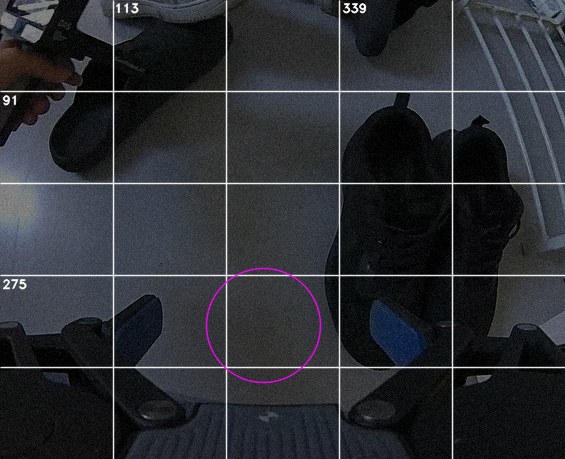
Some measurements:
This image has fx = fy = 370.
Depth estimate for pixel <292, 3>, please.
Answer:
508 mm
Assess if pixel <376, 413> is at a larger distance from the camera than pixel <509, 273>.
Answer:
nope
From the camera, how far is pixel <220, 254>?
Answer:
434 mm
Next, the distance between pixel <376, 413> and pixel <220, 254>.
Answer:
388 mm
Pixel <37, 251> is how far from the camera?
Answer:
420 mm
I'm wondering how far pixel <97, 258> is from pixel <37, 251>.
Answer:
99 mm
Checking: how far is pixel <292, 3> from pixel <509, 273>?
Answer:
522 mm
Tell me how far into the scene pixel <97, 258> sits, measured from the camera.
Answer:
424 mm
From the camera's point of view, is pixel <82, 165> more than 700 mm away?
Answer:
nope
